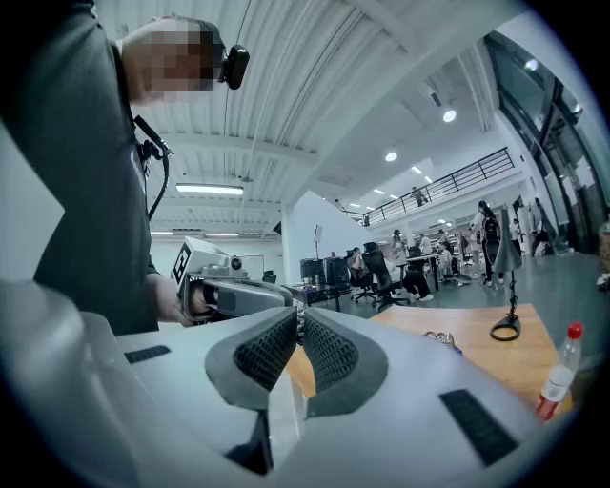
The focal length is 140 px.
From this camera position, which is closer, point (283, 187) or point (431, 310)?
point (431, 310)

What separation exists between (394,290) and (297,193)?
260.7 centimetres

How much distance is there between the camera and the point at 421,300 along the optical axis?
2.019 meters

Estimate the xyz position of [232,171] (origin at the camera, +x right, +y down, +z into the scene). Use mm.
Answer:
(-1261, -1231, 2245)

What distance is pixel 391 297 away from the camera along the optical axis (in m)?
2.200

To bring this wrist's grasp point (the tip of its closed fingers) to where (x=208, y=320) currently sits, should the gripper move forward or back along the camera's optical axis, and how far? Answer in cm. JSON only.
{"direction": "forward", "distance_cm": 4.7}

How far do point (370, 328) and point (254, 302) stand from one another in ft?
0.335

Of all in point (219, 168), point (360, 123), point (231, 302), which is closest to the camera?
point (231, 302)

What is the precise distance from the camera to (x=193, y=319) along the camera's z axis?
0.141m

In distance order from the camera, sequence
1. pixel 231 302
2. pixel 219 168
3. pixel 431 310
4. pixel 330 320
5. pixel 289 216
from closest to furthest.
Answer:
pixel 330 320, pixel 231 302, pixel 431 310, pixel 219 168, pixel 289 216

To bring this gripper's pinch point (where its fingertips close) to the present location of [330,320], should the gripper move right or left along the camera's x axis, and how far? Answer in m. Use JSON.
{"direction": "right", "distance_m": 0.023}

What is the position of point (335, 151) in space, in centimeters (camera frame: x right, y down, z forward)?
(44.9, -124.7, 178.6)

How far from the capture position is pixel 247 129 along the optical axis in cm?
148.4

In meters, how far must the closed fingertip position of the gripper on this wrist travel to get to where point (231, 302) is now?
0.073

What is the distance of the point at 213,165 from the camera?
2.009 meters

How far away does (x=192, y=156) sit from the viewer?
1.693 metres

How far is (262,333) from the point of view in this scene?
0.223 feet

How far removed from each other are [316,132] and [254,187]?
1726mm

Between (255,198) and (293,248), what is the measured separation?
1523 millimetres

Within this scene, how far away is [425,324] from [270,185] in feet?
10.296

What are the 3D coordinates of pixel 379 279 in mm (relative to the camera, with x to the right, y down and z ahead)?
(1238, 634, 2138)

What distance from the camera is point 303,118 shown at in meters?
1.452

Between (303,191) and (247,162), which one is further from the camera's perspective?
(303,191)

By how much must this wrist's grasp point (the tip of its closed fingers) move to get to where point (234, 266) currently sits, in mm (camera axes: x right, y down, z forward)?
(-99, -13, 102)

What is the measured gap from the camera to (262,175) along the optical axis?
254.2 centimetres

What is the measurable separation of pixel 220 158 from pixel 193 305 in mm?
2516
